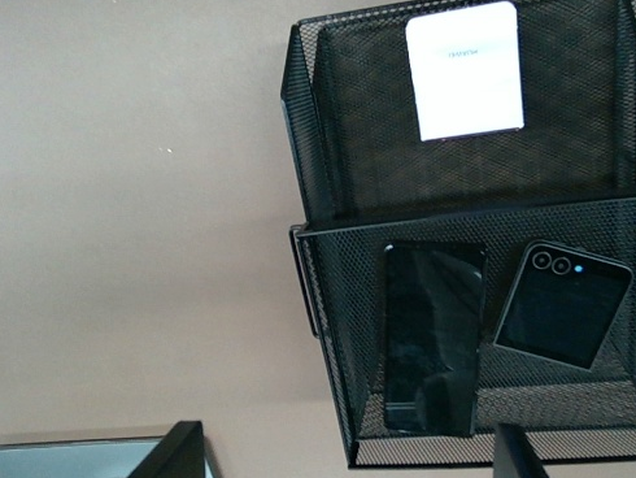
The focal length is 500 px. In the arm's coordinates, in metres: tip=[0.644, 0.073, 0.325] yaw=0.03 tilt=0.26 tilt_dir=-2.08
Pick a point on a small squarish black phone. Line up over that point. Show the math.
Small squarish black phone: at (562, 307)
Spot straight below the gripper: (406, 247)
Gap right in the image: about 0.106 m
Gap up in the image: about -0.036 m
Image right, in the arm's axes = (cos(yaw), sin(yaw)) = (cos(0.03), sin(0.03)) = (1.000, 0.030)
Image up, in the arm's axes = (-sin(yaw), cos(yaw)) = (-0.030, 1.000)
Move = gap right * image right + gap up * image up = 0.106 * (1.000, 0.030) + (-0.036) * (-0.030, 1.000) = (0.107, -0.033) m
Goal = tip + move = (0.644, 0.073) + (0.107, -0.033) = (0.751, 0.040) m
Distance to move = sqrt(0.107^2 + (-0.033)^2) = 0.112 m
Lined up already (within 0.02 m)? 0.112 >= 0.02, so no
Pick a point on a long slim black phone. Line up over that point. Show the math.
Long slim black phone: at (431, 337)
Spot straight below the gripper: (406, 247)
Gap right in the image: about 0.019 m
Gap up in the image: about -0.068 m
Image right, in the arm's axes = (cos(yaw), sin(yaw)) = (cos(0.03), sin(0.03)) = (1.000, 0.030)
Image up, in the arm's axes = (-sin(yaw), cos(yaw)) = (-0.030, 1.000)
Move = gap right * image right + gap up * image up = 0.019 * (1.000, 0.030) + (-0.068) * (-0.030, 1.000) = (0.021, -0.067) m
Goal = tip + move = (0.644, 0.073) + (0.021, -0.067) = (0.665, 0.006) m
Distance to move = sqrt(0.021^2 + (-0.067)^2) = 0.070 m
Lined up already (within 0.02 m)? 0.070 >= 0.02, so no
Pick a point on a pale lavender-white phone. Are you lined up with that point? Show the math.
Pale lavender-white phone: at (465, 69)
Spot straight below the gripper: (406, 247)
Gap right in the image: about 0.037 m
Gap up in the image: about 0.116 m
Image right, in the arm's axes = (cos(yaw), sin(yaw)) = (cos(0.03), sin(0.03)) = (1.000, 0.030)
Image up, in the arm's axes = (-sin(yaw), cos(yaw)) = (-0.030, 1.000)
Move = gap right * image right + gap up * image up = 0.037 * (1.000, 0.030) + 0.116 * (-0.030, 1.000) = (0.034, 0.117) m
Goal = tip + move = (0.644, 0.073) + (0.034, 0.117) = (0.678, 0.190) m
Distance to move = sqrt(0.034^2 + 0.117^2) = 0.122 m
Lined up (within 0.02 m)? 0.122 >= 0.02, so no
